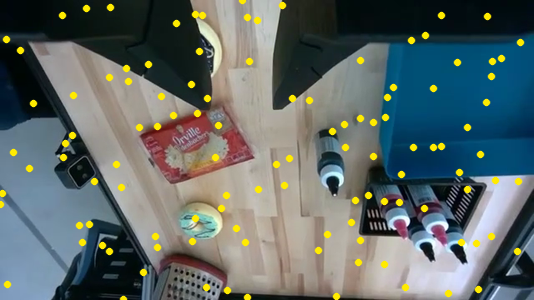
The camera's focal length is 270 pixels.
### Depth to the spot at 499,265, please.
About 498 mm.

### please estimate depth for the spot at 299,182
About 459 mm.

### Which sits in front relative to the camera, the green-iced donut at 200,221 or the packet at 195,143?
The packet.

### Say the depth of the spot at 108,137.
About 444 mm.

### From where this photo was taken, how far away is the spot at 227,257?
About 600 mm.

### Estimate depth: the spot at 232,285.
About 663 mm.

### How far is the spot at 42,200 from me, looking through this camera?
About 1916 mm.

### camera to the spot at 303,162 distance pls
About 434 mm.

